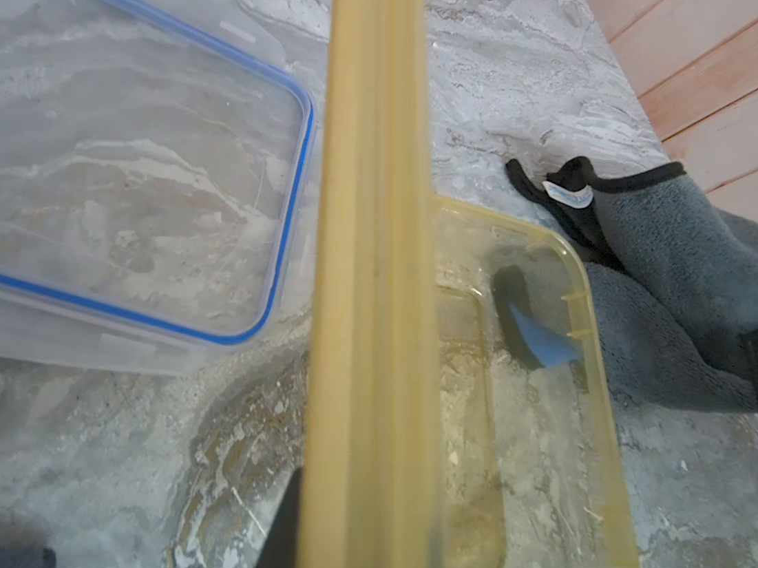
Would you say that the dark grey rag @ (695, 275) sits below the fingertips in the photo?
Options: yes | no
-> no
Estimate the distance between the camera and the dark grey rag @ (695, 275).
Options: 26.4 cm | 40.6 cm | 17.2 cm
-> 26.4 cm
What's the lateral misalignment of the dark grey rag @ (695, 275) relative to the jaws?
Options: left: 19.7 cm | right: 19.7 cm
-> right: 19.7 cm
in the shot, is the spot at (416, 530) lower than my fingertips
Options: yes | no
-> yes
